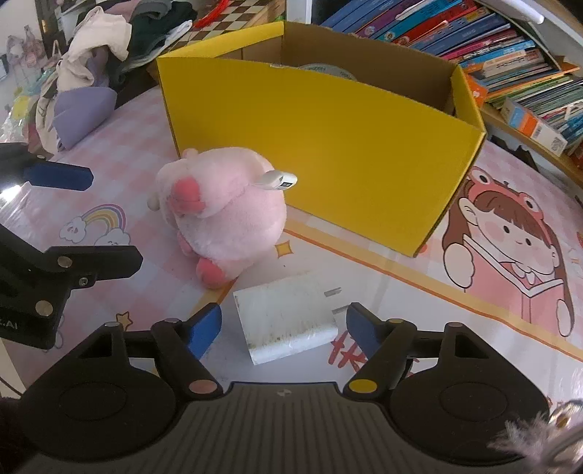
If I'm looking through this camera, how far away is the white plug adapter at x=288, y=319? 0.141m
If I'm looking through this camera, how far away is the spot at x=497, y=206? 0.244m
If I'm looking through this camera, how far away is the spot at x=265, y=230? 0.158m
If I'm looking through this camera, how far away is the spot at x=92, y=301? 0.171m
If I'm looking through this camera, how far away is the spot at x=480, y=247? 0.209m
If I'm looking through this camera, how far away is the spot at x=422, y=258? 0.201m
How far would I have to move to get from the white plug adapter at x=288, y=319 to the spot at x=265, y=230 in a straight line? 0.052m
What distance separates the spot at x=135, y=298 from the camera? 0.176m
